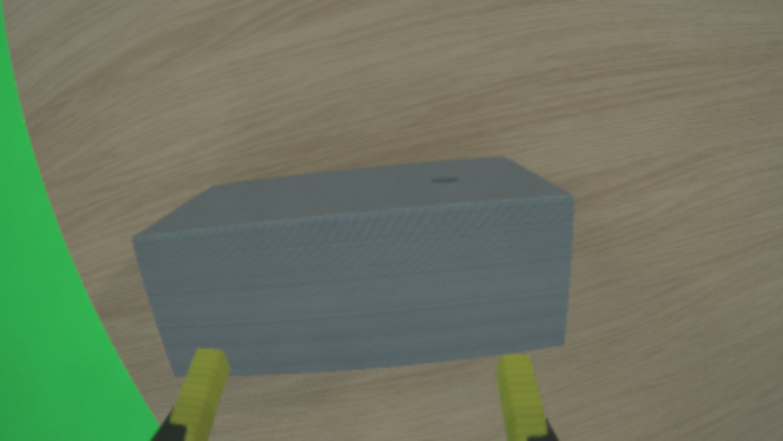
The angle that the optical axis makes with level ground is 74 degrees.
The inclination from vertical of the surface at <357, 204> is 1 degree.
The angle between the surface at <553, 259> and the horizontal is 0 degrees.
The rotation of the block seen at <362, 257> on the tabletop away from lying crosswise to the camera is 5 degrees.
